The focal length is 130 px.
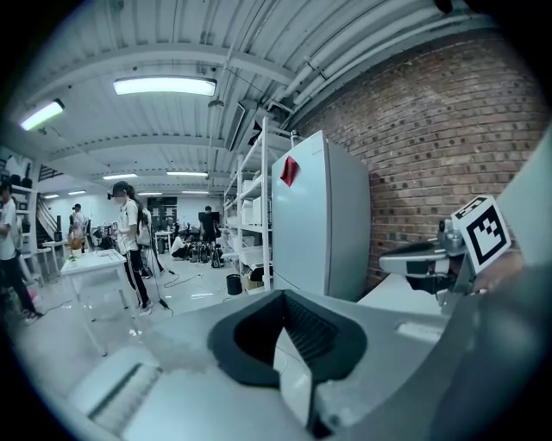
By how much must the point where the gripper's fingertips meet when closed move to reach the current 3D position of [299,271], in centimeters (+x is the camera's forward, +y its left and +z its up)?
(59.9, -10.3, -22.6)

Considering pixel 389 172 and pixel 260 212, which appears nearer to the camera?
pixel 389 172

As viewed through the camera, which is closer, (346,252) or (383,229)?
(346,252)

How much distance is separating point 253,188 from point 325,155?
0.804 meters

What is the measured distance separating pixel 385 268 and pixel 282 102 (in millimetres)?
1927

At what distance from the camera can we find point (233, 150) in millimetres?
2496

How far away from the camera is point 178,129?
1809 millimetres

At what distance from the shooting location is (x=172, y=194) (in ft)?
12.181

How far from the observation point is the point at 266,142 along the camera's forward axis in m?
0.963

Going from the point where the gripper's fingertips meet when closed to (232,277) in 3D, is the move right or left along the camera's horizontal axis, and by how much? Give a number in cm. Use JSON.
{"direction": "left", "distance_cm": 71.0}

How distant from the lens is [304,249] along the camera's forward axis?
2.226 ft

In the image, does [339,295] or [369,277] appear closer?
[339,295]

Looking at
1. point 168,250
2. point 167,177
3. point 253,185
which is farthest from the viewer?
point 168,250

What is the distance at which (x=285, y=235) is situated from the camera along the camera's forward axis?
2.680 ft

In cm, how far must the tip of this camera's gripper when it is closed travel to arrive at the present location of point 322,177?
54.8

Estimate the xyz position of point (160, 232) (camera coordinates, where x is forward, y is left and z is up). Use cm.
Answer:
(334.3, 387.6, -32.7)

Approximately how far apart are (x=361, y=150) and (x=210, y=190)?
14.347 feet

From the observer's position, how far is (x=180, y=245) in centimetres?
313.0

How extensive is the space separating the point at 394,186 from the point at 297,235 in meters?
0.762

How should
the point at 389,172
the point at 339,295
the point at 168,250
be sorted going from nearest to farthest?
1. the point at 339,295
2. the point at 389,172
3. the point at 168,250

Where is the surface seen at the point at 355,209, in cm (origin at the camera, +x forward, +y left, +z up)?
(69.9, -44.3, 7.8)

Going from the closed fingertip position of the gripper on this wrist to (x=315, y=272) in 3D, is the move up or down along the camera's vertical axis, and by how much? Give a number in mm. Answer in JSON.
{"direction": "down", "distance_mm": 194}

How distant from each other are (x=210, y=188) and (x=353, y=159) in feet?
14.078

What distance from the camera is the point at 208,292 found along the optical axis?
1.687 metres

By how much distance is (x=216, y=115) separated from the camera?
5.607 ft

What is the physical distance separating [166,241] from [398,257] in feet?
18.328

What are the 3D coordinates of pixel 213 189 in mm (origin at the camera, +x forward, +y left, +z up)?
(3962, 2215, 1129)
